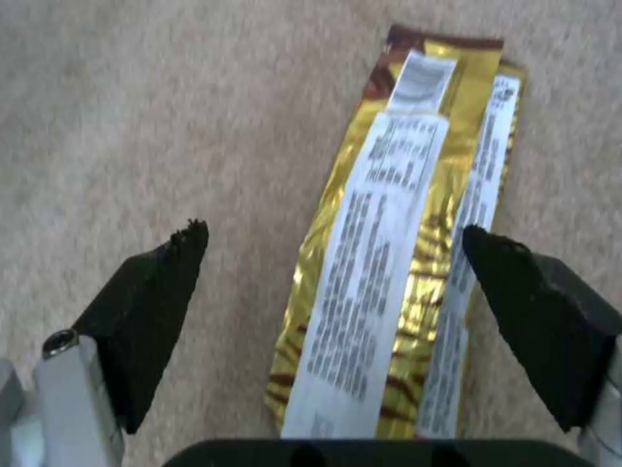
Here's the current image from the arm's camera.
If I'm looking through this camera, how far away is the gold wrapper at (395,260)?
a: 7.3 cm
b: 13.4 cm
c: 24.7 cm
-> b: 13.4 cm
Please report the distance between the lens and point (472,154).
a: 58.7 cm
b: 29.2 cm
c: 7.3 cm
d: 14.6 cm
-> d: 14.6 cm
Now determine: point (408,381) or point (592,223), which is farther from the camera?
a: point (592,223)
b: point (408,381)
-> a: point (592,223)
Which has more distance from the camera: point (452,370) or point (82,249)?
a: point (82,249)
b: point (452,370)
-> a: point (82,249)
